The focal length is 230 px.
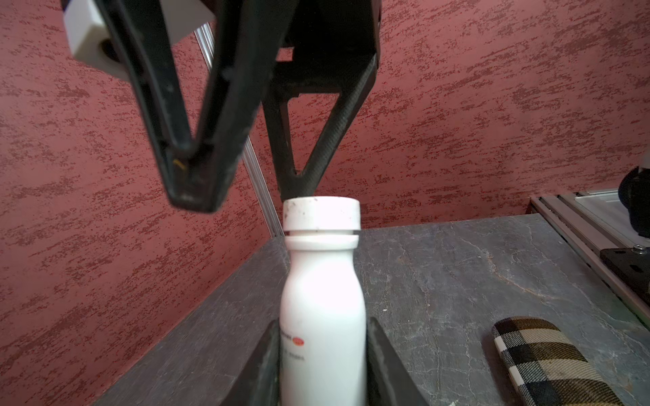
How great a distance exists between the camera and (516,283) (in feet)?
1.083

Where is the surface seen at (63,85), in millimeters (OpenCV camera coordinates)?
(-455, -191, 400)

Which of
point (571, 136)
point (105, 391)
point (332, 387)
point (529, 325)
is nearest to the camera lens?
point (332, 387)

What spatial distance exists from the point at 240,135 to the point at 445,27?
0.596 m

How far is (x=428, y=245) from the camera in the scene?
1.572ft

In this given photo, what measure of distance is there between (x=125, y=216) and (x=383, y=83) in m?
0.622

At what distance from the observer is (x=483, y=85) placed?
481 millimetres

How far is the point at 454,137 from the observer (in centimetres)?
53.4

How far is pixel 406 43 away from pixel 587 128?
15.29 inches

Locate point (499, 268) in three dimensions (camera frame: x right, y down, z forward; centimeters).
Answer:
(28.4, 10.1, 36.5)

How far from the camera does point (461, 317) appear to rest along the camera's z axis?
1.016ft

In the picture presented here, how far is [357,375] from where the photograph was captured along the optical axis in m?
0.077

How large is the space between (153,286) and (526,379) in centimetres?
61.1

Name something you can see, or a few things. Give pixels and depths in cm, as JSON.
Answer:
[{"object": "cap", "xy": [322, 214], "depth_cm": 8.0}, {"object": "white bottle", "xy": [322, 298], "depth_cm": 7.7}]

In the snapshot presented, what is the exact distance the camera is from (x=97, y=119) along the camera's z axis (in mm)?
436

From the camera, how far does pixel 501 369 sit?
24.2cm

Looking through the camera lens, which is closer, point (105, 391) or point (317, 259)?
point (317, 259)

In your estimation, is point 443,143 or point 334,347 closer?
point 334,347
